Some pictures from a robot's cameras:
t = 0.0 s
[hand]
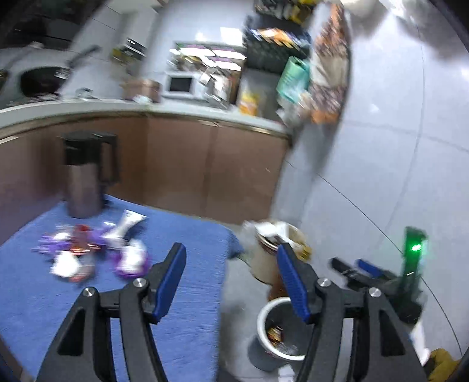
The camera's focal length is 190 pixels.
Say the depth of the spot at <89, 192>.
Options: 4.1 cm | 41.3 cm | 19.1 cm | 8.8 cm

41.3 cm

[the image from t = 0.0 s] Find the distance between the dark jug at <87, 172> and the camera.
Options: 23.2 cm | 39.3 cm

39.3 cm

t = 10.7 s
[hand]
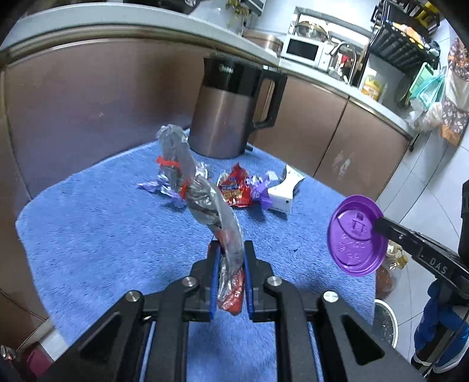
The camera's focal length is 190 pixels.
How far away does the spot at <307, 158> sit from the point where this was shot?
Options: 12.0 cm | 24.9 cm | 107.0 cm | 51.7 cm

107.0 cm

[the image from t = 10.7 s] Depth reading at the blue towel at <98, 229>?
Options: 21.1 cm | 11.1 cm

21.1 cm

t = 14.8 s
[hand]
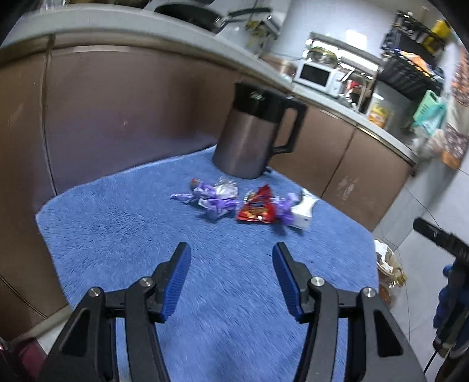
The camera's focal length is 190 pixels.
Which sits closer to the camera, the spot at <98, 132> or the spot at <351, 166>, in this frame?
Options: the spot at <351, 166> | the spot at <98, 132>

the spot at <98, 132>

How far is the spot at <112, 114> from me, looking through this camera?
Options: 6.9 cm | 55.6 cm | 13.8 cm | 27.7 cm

27.7 cm

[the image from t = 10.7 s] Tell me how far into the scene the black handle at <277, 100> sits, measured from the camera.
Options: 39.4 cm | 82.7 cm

39.4 cm

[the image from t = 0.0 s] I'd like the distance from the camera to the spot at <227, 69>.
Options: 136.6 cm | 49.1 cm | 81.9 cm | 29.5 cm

136.6 cm

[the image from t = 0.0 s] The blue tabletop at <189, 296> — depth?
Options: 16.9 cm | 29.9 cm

29.9 cm

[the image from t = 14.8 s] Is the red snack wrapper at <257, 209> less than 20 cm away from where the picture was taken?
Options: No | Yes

No

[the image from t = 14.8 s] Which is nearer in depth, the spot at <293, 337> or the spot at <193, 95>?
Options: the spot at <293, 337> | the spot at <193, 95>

the spot at <293, 337>

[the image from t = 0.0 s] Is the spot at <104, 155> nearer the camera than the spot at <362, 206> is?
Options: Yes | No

Yes

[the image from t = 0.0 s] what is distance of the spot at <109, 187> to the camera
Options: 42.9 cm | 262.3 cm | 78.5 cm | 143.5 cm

78.5 cm

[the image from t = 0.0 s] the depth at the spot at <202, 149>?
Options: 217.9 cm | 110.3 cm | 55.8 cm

110.3 cm

